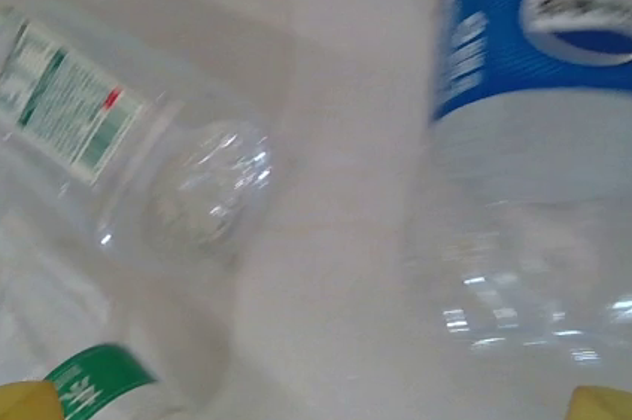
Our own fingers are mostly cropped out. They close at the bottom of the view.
1. How far is the green label located at (97, 374) from my fingertips?
Options: 9.1 cm | 1.7 cm | 5.2 cm | 2.9 cm
9.1 cm
